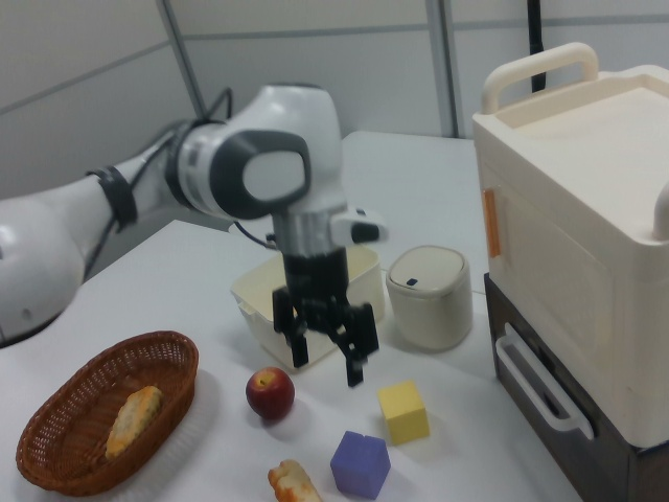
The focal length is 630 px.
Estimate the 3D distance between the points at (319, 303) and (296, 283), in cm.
4.2
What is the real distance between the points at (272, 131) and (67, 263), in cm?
23.1
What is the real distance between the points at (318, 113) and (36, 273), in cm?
31.4
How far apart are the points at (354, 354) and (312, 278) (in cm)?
10.2
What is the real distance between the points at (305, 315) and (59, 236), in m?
0.316
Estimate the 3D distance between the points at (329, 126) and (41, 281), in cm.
32.3
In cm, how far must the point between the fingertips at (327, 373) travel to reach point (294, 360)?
4.9
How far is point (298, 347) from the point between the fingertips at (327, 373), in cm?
5.1
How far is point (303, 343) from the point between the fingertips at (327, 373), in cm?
5.2
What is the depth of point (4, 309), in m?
0.478
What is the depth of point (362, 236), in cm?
70.0
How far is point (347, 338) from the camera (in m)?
0.735
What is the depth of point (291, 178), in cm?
62.8
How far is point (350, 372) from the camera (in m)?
0.738
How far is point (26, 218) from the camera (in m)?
0.501
